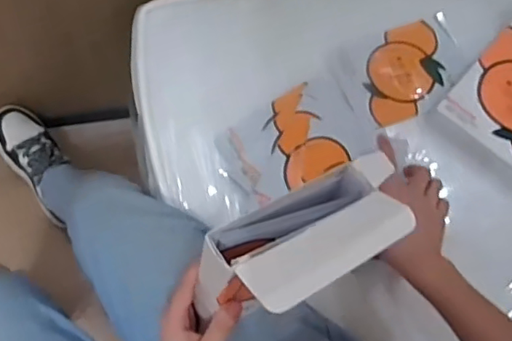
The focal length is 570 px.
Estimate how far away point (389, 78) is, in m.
0.766
